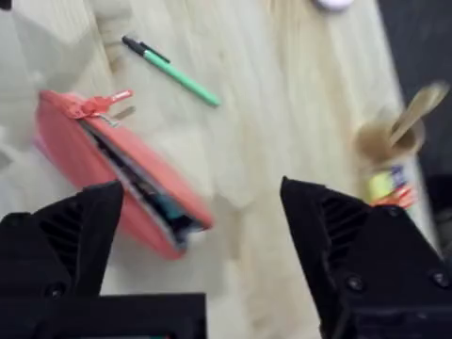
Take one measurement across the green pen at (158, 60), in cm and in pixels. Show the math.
Actual size ≈ 14.6 cm
Edge pixels: (124, 36), (219, 103)
Apparent size = √((219 − 124)² + (103 − 36)²) = 116 px
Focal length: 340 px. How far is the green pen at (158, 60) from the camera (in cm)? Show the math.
Distance from the camera = focal length × actual size ÷ apparent size = 340 × 14.6 ÷ 116 = 42.8 cm
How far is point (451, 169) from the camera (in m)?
1.63
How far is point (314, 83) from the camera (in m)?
0.49
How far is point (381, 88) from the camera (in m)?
0.52
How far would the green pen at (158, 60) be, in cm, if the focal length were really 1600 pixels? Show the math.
Distance from the camera = focal length × actual size ÷ apparent size = 1600 × 14.6 ÷ 116 = 201.4 cm
